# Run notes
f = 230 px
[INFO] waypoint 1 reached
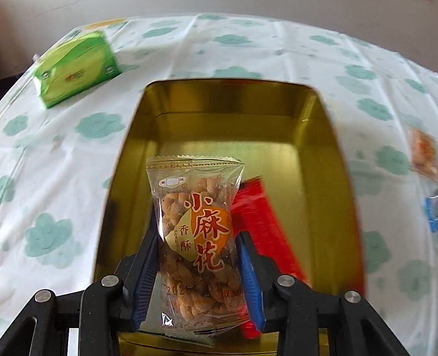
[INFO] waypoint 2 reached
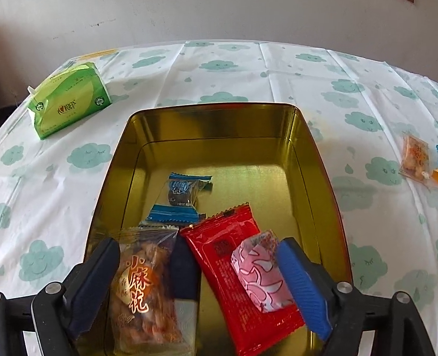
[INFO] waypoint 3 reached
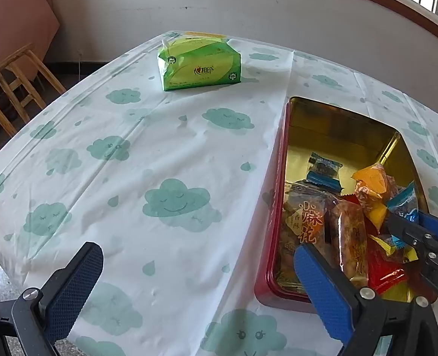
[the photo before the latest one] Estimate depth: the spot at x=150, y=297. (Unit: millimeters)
125 mm
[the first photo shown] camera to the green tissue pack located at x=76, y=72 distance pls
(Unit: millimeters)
262 mm
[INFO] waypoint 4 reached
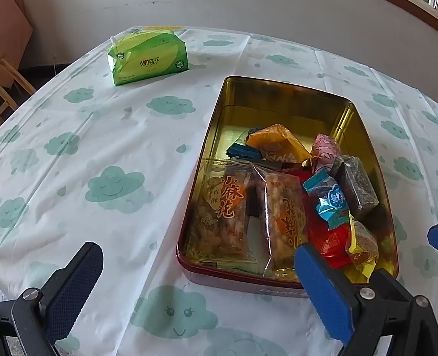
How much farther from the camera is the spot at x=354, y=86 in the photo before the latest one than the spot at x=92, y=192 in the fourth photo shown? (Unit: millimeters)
203 mm
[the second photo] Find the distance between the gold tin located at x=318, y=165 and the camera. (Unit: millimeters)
178 mm
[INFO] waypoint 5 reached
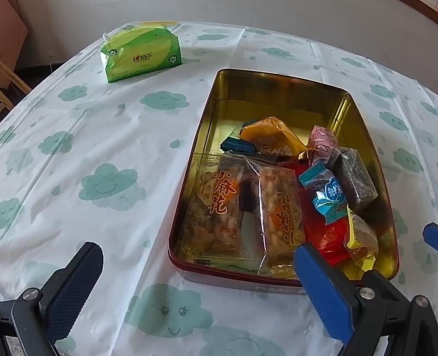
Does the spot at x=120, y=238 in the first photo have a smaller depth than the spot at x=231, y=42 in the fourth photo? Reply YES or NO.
YES
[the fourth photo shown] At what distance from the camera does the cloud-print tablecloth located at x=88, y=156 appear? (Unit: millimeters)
254 mm
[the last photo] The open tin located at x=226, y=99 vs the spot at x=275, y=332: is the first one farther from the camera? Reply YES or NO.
YES
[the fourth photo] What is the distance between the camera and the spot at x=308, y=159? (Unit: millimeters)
211 mm
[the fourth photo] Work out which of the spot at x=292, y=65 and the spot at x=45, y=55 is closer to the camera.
The spot at x=292, y=65
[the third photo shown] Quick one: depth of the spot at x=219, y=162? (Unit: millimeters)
264 mm
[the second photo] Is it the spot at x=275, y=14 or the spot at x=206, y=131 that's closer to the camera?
The spot at x=206, y=131
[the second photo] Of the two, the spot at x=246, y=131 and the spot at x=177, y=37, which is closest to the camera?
The spot at x=246, y=131
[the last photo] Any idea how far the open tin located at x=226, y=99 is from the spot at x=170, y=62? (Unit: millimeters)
142 mm
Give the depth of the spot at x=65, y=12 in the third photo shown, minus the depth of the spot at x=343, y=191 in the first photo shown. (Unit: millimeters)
1094 mm
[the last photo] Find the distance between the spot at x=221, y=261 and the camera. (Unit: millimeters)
156 mm
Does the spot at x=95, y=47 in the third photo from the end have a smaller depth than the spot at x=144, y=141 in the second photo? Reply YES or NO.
NO
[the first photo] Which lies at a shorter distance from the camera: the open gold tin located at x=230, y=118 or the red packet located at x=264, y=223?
The red packet
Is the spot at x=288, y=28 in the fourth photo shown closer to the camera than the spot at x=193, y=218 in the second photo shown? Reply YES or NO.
NO
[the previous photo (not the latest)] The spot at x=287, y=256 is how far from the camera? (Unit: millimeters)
165 mm
